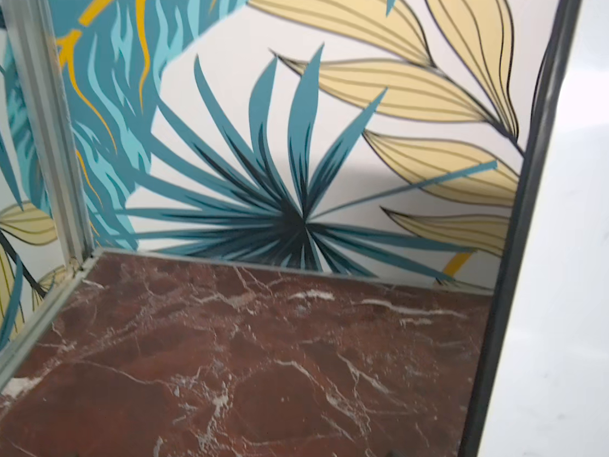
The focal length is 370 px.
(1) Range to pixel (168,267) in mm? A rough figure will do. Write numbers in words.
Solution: Four hundred forty-nine millimetres
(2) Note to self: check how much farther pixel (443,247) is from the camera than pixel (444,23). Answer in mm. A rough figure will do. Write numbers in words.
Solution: One hundred three millimetres
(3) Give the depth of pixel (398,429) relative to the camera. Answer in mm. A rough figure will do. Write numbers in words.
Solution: Three hundred twenty-one millimetres
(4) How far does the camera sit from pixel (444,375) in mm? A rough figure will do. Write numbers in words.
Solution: Three hundred eighty-four millimetres
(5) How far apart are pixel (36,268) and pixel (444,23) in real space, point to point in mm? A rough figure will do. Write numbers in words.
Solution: Five hundred twenty-six millimetres
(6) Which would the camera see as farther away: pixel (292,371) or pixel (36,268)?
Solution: Pixel (36,268)
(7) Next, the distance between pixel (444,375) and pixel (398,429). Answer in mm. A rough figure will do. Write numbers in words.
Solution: Eighty-eight millimetres
